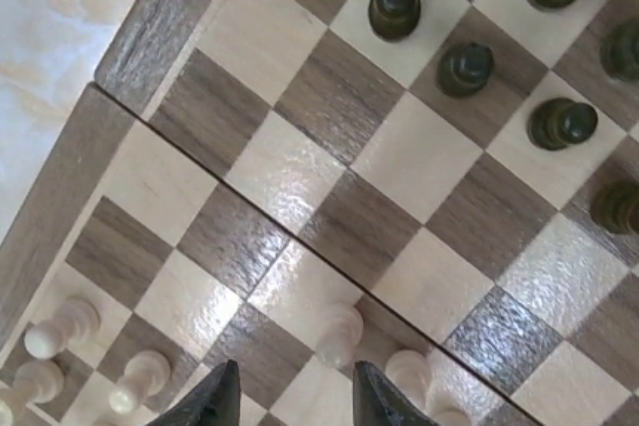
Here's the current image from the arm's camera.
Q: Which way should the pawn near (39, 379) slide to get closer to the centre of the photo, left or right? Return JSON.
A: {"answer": "right"}
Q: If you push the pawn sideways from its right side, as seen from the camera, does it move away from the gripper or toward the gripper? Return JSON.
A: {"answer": "away from the gripper"}
